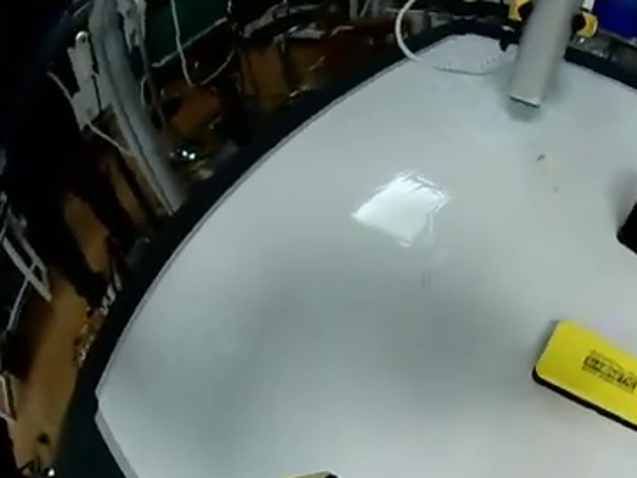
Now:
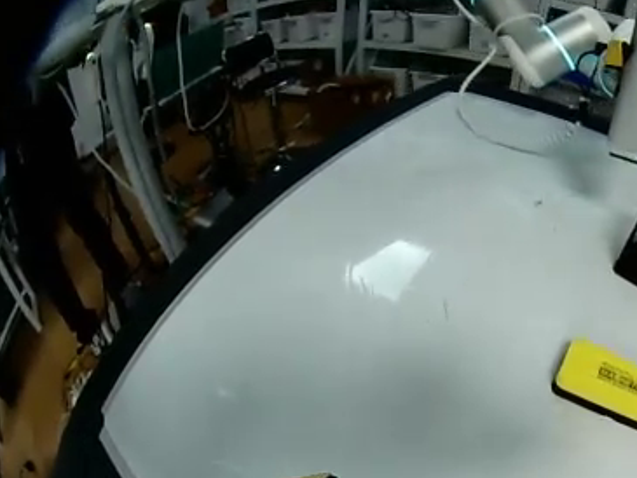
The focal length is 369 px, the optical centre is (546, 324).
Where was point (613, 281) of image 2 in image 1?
[616, 250]
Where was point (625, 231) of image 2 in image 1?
[633, 194]
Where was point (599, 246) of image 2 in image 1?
[604, 208]
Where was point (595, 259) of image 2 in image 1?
[599, 222]
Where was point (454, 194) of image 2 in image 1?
[448, 147]
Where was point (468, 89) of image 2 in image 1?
[476, 32]
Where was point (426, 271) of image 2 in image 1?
[408, 235]
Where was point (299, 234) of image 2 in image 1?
[281, 196]
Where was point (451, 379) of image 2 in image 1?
[424, 359]
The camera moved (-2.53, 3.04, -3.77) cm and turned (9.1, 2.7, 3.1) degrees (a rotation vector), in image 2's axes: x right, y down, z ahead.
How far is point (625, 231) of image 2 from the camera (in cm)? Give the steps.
In image 1: (633, 194)
Lens distortion: too large to triangulate
Depth ≈ 48.8 cm
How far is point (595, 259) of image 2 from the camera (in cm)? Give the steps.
In image 1: (599, 222)
Lens distortion: small
Corrected for the turn = (599, 222) rotated by (-9.1, -2.7, -3.1) degrees = (576, 281)
Parallax in y = 281 − 259 = 22 px
Pixels from centre = 281 − 324 = -43 px
Depth = (focal length × move down − pixels from centre × move ahead) ÷ parallax = (369 × 3.04 − (-43) × (-3.77)) ÷ 22 = (1121.76 − 162.11) ÷ 22 = 959.65 ÷ 22 = 43.6 cm
